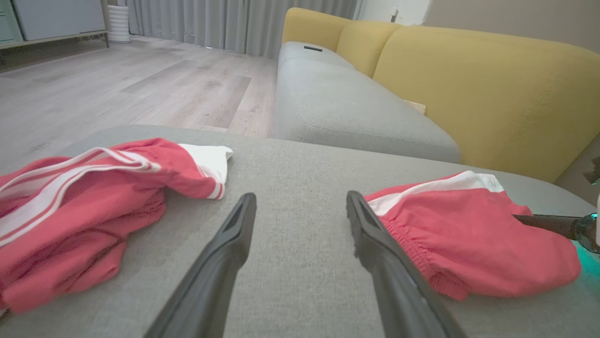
The depth of the spot at pixel (373, 106) is 77 cm.
The distance from the camera to the spot at pixel (404, 19) comes out to 184 cm.
The spot at pixel (330, 282) is at a depth of 20 cm.
Between the spot at pixel (374, 77) and the spot at pixel (59, 48), the one lying at greater depth is the spot at pixel (59, 48).
A straight line from the spot at pixel (365, 255) to the spot at pixel (373, 106) would be 77 cm long.
